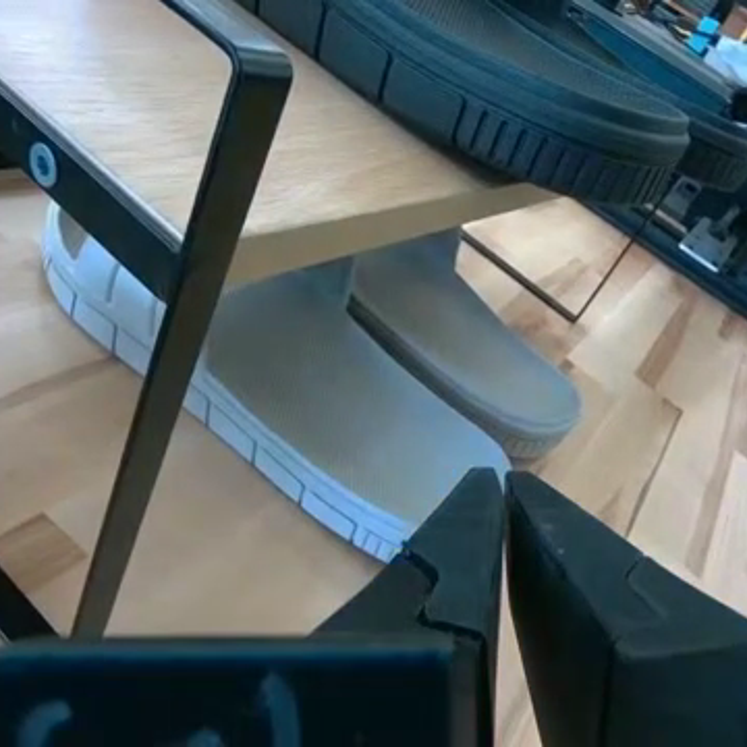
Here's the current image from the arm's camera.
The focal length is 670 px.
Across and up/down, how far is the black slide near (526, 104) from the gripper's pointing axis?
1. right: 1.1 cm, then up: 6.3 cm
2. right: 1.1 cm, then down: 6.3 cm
1
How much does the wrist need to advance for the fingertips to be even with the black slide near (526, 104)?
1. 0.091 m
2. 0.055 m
1
